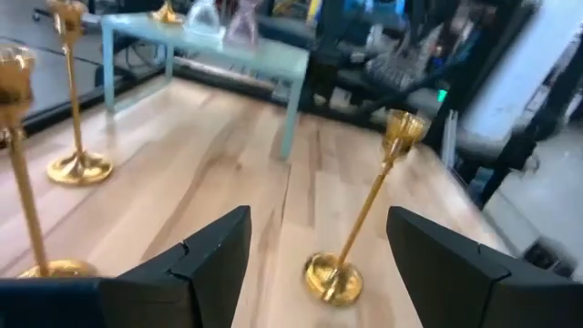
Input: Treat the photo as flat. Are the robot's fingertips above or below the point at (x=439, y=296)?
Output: above
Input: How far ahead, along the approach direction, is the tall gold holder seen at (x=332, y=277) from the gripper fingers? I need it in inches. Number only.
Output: 5.7
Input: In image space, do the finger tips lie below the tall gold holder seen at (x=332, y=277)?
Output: no
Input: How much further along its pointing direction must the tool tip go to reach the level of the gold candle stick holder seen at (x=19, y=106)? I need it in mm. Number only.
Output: 59
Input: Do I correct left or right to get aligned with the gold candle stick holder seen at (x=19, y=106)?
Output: left
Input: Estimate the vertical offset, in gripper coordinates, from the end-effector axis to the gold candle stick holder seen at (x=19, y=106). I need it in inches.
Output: 1.3 up
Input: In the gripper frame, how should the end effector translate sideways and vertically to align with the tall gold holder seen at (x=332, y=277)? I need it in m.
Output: 0.028 right, 0.151 down
